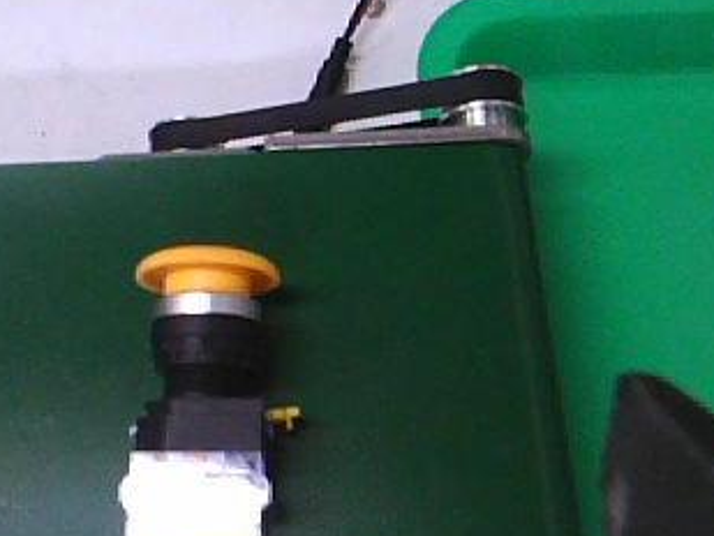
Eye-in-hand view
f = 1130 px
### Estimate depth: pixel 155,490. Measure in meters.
0.290

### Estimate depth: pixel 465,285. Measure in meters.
0.323

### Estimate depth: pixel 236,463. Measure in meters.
0.290

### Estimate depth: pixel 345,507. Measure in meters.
0.301

